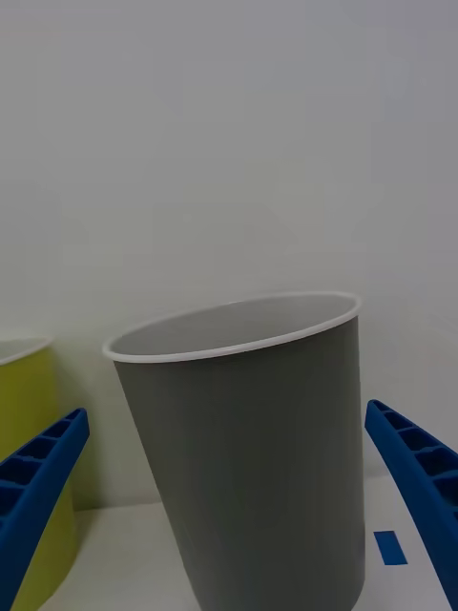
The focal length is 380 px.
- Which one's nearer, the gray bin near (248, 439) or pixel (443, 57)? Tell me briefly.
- The nearer one is the gray bin near (248, 439).
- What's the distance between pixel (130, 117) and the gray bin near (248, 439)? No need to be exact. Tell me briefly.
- ~344 mm
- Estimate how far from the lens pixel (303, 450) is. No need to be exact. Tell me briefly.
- It's roughly 242 mm from the lens.
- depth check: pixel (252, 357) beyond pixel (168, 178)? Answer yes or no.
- No
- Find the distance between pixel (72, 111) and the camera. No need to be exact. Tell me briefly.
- Depth: 395 mm.
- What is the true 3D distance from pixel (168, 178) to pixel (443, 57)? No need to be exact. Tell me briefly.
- approx 300 mm
